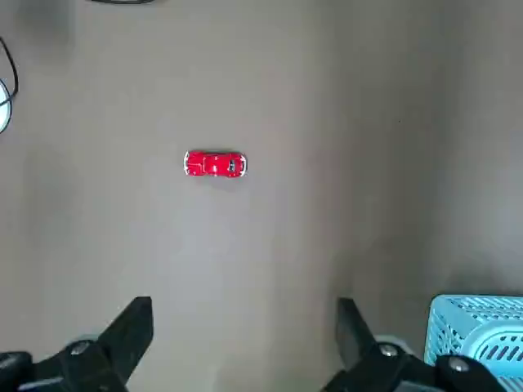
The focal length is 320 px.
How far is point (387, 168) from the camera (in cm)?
61.7
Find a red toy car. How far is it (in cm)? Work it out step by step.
Pixel: (230, 165)
Edges: (184, 163), (246, 165)
Span in the image = sqrt((246 - 184)^2 + (165 - 163)^2) = 62 px
Real span: about 11.8 cm
Depth = focal length * real span / span in the image = 320 * 11.8 / 62 = 60.9 cm
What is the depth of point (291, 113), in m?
0.600
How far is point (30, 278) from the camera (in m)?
0.656
